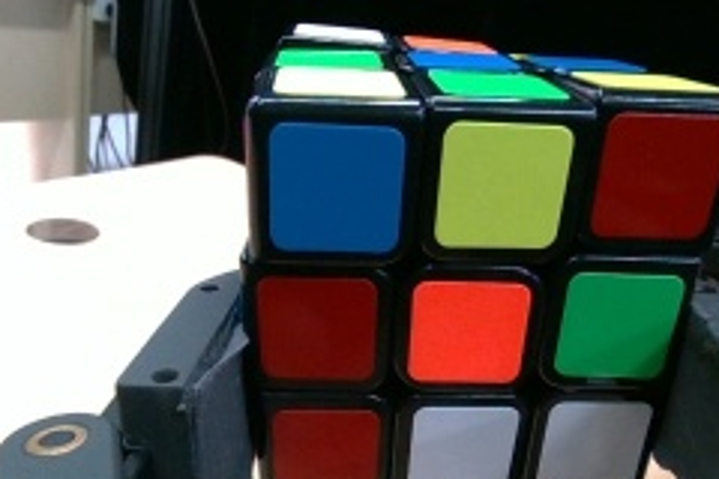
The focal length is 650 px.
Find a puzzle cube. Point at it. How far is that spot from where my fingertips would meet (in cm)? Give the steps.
Where the fingertips would meet: at (437, 348), depth ≈ 11.4 cm
Puzzle cube: at (474, 261), depth ≈ 8.2 cm
Ahead = object depth − fingertip depth = 8.2 − 11.4 = -3.2 cm
Right of the fingertips ≈ 0.2 cm
Down from the fingertips ≈ -1.3 cm
Total distance = √(ahead² + right² + down²) = √((-3.2)² + 0.2² + (-1.3)²) = 3.5 cm
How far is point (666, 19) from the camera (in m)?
0.968
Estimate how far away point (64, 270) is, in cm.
41.2
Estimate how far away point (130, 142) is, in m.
1.900
